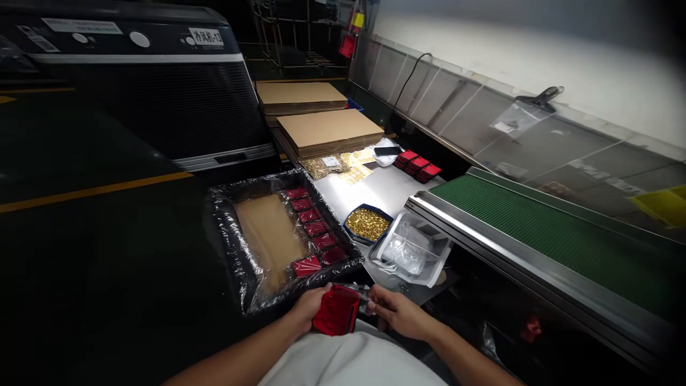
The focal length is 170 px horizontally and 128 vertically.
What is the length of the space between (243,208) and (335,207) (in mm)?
414

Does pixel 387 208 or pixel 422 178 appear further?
pixel 422 178

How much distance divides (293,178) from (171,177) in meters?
1.156

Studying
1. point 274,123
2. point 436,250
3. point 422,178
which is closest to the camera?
point 436,250

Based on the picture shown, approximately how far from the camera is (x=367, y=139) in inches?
35.71

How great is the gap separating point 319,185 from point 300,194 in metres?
0.121

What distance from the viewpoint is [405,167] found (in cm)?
89.6

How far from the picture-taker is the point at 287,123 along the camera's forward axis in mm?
5208

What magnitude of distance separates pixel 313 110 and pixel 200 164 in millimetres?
867

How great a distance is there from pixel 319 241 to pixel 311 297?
0.979 feet

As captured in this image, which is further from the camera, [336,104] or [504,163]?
[336,104]

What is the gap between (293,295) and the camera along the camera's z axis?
453 mm

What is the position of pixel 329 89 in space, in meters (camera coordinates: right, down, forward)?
(-0.070, -0.877, 1.067)

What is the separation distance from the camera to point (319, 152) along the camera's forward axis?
0.859 metres

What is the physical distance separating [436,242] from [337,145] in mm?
744

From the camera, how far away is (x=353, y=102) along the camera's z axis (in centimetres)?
117.0

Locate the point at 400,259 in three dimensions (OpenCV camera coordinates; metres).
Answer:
(0.218, 0.315, 0.594)

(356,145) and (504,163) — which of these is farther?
(356,145)

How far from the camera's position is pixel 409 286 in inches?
22.67

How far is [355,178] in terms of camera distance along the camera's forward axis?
2.849 feet

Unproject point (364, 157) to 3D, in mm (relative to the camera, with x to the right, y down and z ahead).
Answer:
(134, -256, 915)

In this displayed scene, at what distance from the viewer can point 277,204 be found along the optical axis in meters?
0.777

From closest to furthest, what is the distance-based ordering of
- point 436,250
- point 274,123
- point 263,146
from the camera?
1. point 436,250
2. point 274,123
3. point 263,146
